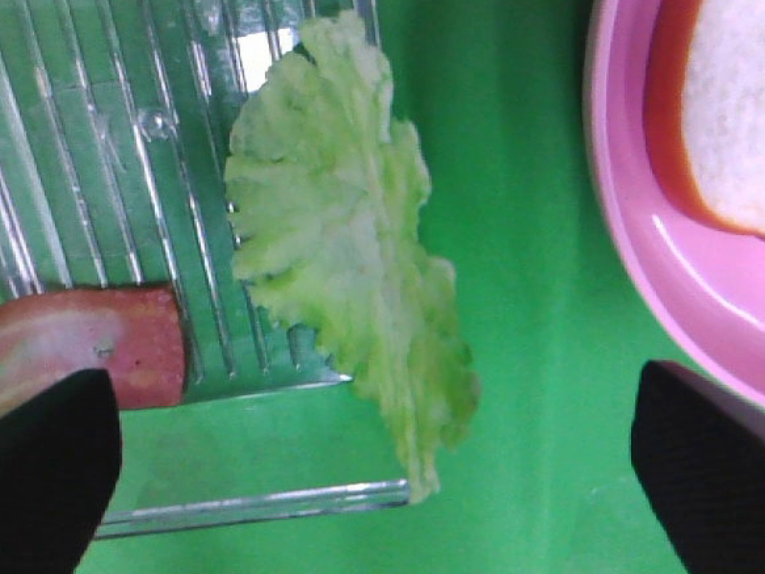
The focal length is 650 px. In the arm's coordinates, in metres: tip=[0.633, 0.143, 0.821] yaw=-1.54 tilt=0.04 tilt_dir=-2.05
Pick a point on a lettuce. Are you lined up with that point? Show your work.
Lettuce: at (328, 176)
Where the gripper would land: (364, 267)
Offset right in the picture: about -0.010 m
Offset up in the picture: about 0.025 m
Picture right, in the arm's axes = (cos(yaw), sin(yaw)) = (cos(-1.54), sin(-1.54)) = (0.031, -1.000)
Picture up, in the arm's axes = (-sin(yaw), cos(yaw)) = (1.000, 0.031)
Move = offset right * picture right + offset up * picture up = -0.010 * (0.031, -1.000) + 0.025 * (1.000, 0.031) = (0.025, 0.011) m
New position = tip + move = (0.633, 0.143) + (0.025, 0.011) = (0.658, 0.154) m
Distance to move = sqrt(0.025^2 + 0.011^2) = 0.027 m
Lined up (within 0.02 m)? 0.027 >= 0.02, so no
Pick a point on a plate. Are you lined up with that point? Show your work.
Plate: at (722, 292)
Where the gripper would land: (364, 267)
Offset right in the picture: about 0.108 m
Offset up in the picture: about -0.010 m
Picture right, in the arm's axes = (cos(yaw), sin(yaw)) = (cos(-1.54), sin(-1.54)) = (0.031, -1.000)
Picture up, in the arm's axes = (-sin(yaw), cos(yaw)) = (1.000, 0.031)
Move = offset right * picture right + offset up * picture up = 0.108 * (0.031, -1.000) + (-0.010) * (1.000, 0.031) = (-0.007, -0.108) m
New position = tip + move = (0.633, 0.143) + (-0.007, -0.108) = (0.626, 0.035) m
Distance to move = sqrt((-0.007)^2 + (-0.108)^2) = 0.108 m
Lined up (within 0.02 m)? 0.108 >= 0.02, so no
